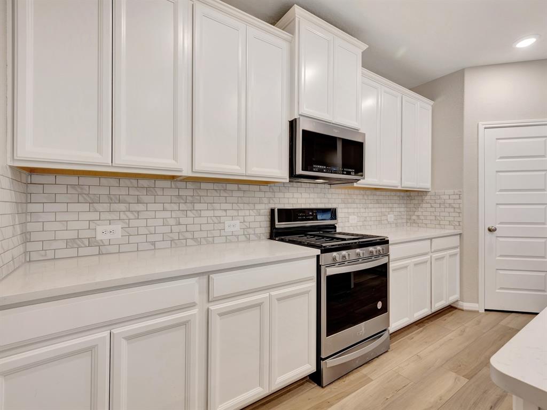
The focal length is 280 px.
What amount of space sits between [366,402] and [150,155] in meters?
1.97

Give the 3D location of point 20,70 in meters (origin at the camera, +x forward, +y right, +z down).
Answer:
(1.23, -1.12, -0.59)

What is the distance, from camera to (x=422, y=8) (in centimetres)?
220

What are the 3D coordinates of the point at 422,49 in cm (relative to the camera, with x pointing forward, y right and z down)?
(278, 149, -155)

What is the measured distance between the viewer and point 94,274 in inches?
48.8

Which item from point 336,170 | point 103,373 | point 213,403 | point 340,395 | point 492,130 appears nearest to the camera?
point 103,373

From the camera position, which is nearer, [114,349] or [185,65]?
[114,349]

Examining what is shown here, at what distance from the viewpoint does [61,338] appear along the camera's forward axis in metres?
1.09

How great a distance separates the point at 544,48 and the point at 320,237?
296 centimetres

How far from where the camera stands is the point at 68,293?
108 centimetres

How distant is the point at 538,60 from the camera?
9.74 ft

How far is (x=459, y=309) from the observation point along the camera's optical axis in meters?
3.21

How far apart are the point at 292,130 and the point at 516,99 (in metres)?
2.75

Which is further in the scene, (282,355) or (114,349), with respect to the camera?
(282,355)

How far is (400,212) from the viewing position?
145 inches

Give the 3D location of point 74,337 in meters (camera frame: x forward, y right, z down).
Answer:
(1.11, -0.80, 0.53)

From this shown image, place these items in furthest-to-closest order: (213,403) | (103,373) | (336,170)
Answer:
(336,170)
(213,403)
(103,373)

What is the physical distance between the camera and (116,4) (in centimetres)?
144

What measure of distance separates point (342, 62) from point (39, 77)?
79.6 inches

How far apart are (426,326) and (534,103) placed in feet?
8.63

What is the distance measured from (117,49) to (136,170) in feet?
2.03

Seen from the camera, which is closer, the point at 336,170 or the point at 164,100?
the point at 164,100

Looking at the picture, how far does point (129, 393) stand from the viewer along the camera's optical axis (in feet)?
4.05
